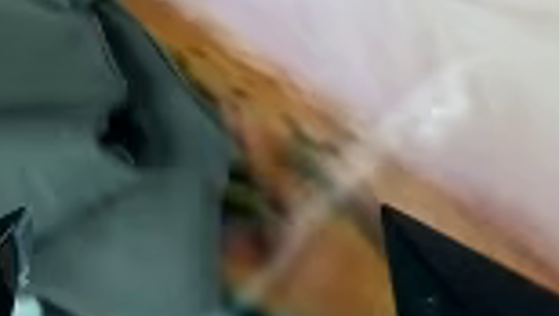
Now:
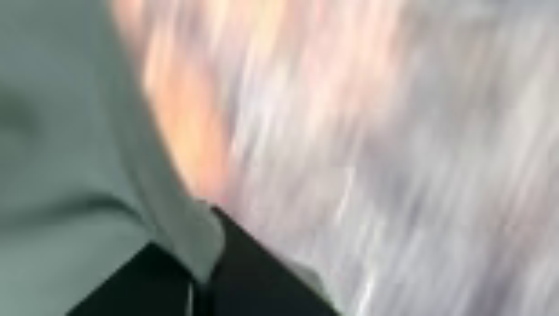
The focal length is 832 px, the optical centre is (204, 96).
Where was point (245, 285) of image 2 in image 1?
on the gripper
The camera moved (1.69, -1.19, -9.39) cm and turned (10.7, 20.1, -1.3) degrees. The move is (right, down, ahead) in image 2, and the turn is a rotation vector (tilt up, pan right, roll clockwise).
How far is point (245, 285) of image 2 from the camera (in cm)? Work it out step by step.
Same point in image 1: it moves with the camera, so can't triangulate
Depth by eye: about 14.9 cm
